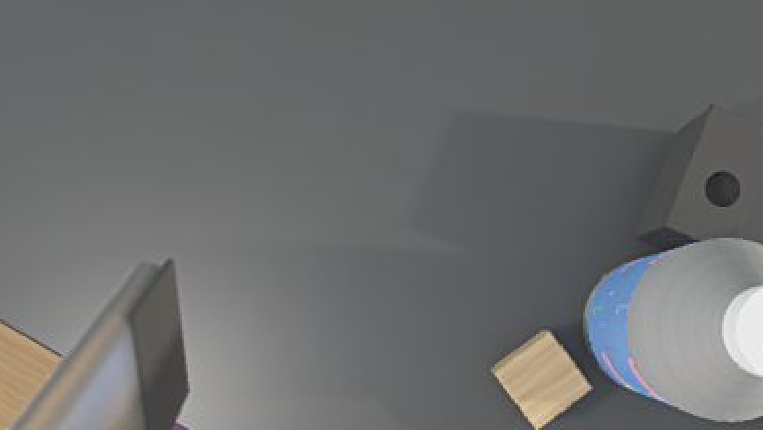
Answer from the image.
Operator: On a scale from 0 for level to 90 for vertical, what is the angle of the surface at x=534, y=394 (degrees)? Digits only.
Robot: 0
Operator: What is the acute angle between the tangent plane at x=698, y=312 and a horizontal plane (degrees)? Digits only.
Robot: 58
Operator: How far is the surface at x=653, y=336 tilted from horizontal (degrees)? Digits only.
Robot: 58
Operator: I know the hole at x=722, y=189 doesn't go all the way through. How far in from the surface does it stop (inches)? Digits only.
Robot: 0.4
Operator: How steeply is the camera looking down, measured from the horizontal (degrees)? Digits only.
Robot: 82
